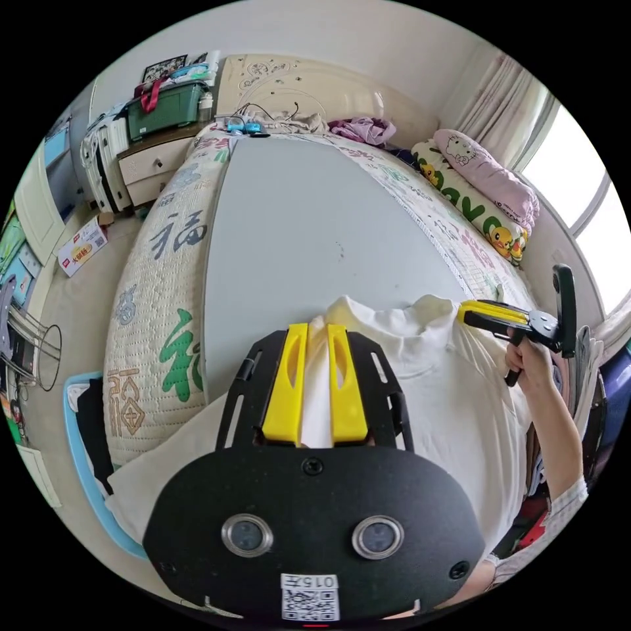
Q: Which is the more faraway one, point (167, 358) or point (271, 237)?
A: point (271, 237)
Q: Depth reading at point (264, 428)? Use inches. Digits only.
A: 2.4
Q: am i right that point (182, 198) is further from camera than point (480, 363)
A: yes
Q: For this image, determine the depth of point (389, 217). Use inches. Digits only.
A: 15.0
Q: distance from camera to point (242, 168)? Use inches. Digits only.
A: 13.9
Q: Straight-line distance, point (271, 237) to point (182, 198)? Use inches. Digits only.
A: 10.9
